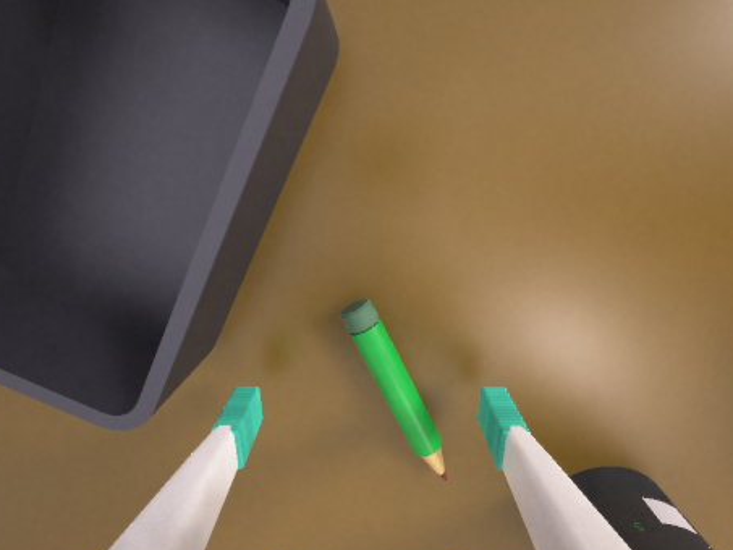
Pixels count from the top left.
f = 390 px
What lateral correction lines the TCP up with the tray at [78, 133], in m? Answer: 0.101 metres left, roughly.
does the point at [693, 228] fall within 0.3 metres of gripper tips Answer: yes
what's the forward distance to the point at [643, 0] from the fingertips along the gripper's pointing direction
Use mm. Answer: Approximately 20 millimetres.
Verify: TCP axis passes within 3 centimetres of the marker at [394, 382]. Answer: yes
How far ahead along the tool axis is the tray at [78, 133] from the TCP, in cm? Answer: About 2.1 centimetres along the axis.
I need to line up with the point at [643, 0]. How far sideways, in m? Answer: Maybe 0.084 metres right.
